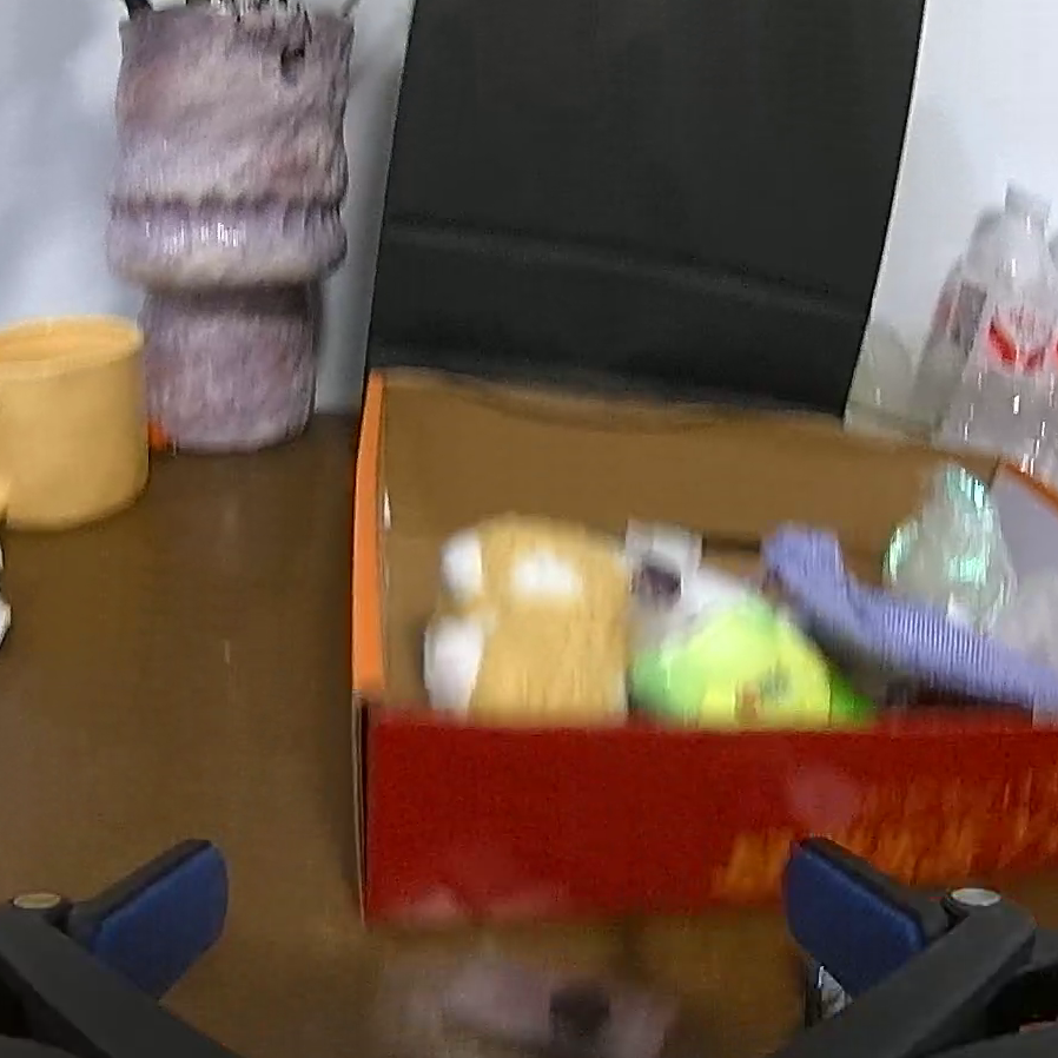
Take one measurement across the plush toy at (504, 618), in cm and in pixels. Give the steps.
Real size ≈ 5.5 cm
Endpoints: (437, 617), (626, 621)
Size in pixels = √((626 - 437)² + (621 - 617)²) = 189 px
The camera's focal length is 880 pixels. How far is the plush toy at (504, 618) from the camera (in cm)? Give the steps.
Depth = focal length × real size / size in pixels = 880 × 5.5 / 189 = 25.6 cm
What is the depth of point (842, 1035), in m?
0.068
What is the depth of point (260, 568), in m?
0.358
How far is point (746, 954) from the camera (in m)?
0.215
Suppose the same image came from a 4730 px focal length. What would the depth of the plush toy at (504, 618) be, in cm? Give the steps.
Depth = focal length × real size / size in pixels = 4730 × 5.5 / 189 = 137.6 cm
